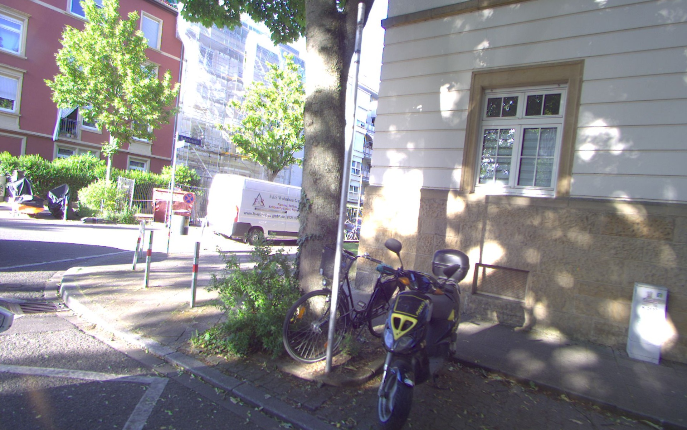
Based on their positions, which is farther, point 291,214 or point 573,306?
point 291,214

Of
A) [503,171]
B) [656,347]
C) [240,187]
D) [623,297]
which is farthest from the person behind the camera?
[240,187]

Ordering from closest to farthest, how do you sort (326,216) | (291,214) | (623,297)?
(326,216) → (623,297) → (291,214)

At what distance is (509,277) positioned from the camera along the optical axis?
5768 millimetres

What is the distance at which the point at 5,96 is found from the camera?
65.9ft

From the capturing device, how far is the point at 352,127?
3217mm

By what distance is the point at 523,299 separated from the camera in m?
5.64

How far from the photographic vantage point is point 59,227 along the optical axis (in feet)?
40.5

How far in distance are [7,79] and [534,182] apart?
2751 centimetres

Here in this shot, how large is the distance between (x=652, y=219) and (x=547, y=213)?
1.22m

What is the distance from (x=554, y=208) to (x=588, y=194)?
47 centimetres

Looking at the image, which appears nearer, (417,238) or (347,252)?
(347,252)

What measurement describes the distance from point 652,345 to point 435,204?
11.2 ft

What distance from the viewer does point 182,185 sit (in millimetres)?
21602

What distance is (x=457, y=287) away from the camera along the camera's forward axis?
3.76 m

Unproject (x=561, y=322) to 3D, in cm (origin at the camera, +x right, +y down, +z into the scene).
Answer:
(319, 138, 520)

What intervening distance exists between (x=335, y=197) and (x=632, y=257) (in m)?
4.15

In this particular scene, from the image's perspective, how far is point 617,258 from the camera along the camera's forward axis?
16.0ft

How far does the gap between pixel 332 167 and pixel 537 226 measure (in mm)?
3442

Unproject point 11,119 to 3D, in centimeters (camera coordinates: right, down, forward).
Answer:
(-1916, -582, 2026)

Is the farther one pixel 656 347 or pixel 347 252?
pixel 656 347

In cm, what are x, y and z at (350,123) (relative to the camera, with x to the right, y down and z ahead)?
(5, -89, 325)

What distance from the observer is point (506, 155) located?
235 inches
